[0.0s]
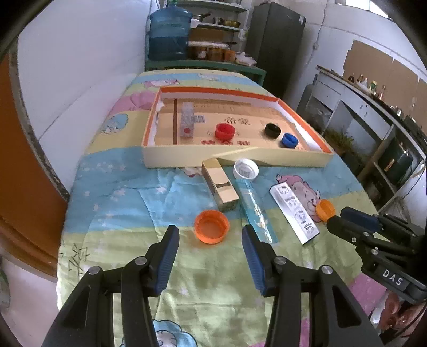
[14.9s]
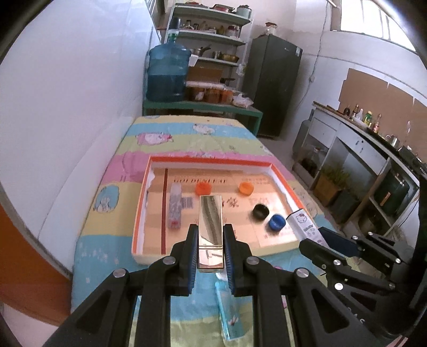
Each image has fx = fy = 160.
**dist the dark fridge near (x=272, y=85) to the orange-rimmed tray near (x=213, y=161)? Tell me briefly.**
About 1992 mm apart.

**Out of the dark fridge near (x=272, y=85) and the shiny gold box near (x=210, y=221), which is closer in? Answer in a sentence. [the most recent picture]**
The closer one is the shiny gold box.

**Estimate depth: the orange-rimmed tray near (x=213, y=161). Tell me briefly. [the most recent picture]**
Roughly 373 mm from the viewpoint.

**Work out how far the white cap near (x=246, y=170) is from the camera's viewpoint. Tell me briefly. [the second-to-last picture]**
Around 199 mm.

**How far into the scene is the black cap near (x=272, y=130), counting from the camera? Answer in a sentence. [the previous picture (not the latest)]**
I'd estimate 267 mm.

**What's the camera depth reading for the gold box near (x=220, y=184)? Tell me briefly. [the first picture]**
Estimated at 167 mm.

